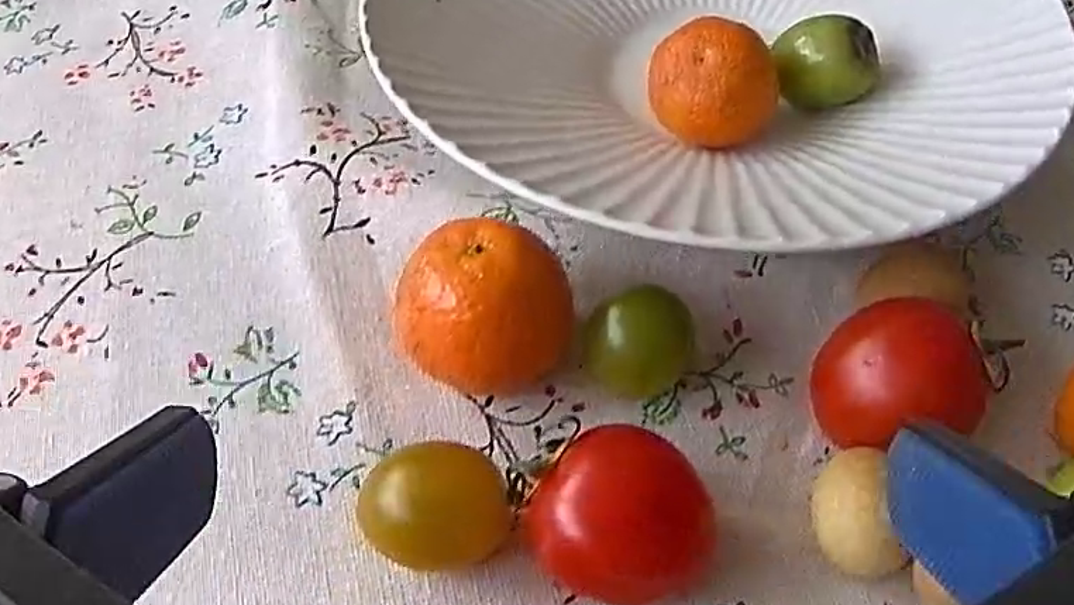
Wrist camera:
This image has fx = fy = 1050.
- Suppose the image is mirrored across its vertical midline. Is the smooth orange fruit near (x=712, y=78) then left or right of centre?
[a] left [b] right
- a
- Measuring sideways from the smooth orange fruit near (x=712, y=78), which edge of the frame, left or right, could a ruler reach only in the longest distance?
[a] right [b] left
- b
